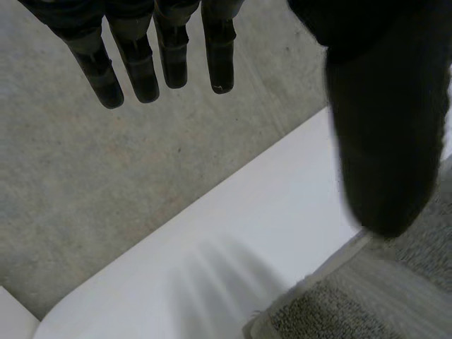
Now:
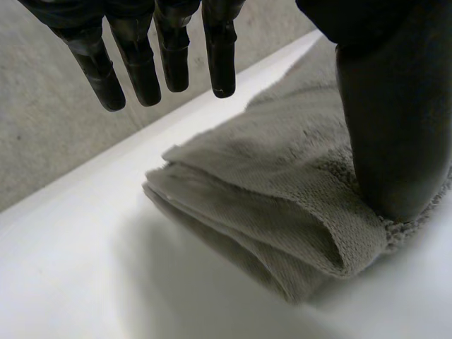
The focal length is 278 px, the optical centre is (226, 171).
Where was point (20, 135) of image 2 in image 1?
[180, 148]
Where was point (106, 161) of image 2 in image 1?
[261, 171]
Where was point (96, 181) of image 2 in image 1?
[261, 193]
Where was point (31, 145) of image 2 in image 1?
[189, 157]
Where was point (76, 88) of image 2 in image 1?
[227, 98]
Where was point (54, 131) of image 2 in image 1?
[207, 142]
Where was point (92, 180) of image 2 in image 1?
[255, 192]
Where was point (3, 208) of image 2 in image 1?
[167, 219]
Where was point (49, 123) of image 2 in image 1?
[203, 134]
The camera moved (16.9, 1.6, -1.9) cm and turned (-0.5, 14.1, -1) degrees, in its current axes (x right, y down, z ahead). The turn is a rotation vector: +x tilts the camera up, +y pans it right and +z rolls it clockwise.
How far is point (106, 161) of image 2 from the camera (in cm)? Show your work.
Same point in image 1: (261, 171)
Lens distortion: small
With the camera's turn undone = (261, 171) rotated by (0.5, -14.1, 1) degrees = (192, 169)
Disparity in x = 192 - 106 = 86 px
Pixels from centre = 192 - 226 = -34 px
Depth = (focal length * move right - pixels from centre * move ahead) / disparity = (278 * 16.9 - (-34) * (-1.9)) / 86 = (4698.2 - 64.6) / 86 = 4633.6 / 86 = 53.9 cm
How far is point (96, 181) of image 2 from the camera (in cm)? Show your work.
Same point in image 1: (261, 193)
Lens distortion: small
With the camera's turn undone = (261, 193) rotated by (0.5, -14.1, 1) degrees = (192, 191)
Disparity in x = 192 - 96 = 96 px
Pixels from centre = 192 - 226 = -34 px
Depth = (focal length * move right - pixels from centre * move ahead) / disparity = (278 * 16.9 - (-34) * (-1.9)) / 96 = (4698.2 - 64.6) / 96 = 4633.6 / 96 = 48.3 cm
